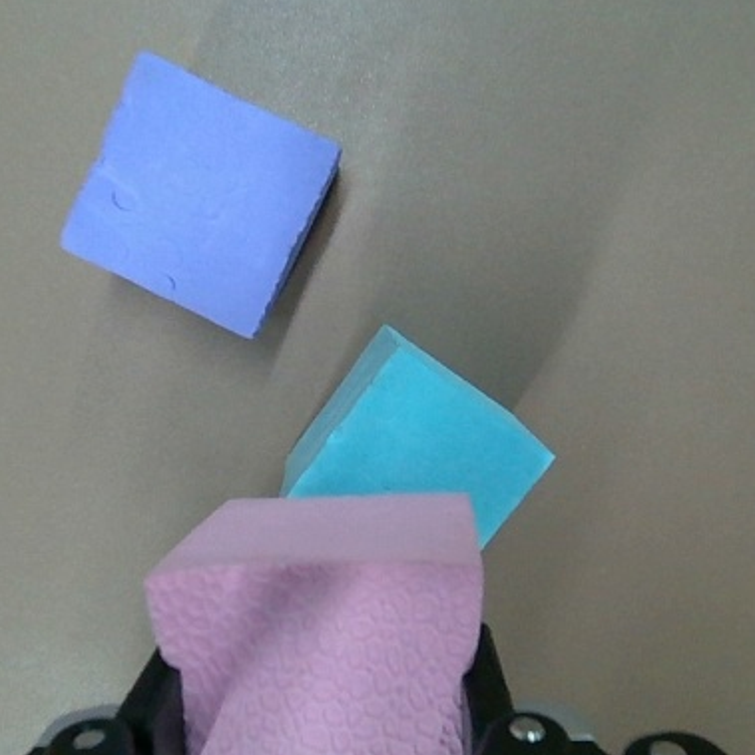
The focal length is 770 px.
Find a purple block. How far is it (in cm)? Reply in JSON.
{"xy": [200, 200], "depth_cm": 21.1}
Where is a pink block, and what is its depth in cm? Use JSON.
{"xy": [319, 622], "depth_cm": 13.6}
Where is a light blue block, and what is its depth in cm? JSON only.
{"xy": [403, 429], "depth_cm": 22.6}
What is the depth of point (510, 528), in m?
0.294
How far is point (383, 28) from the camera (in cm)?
25.9
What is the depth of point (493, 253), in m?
0.274
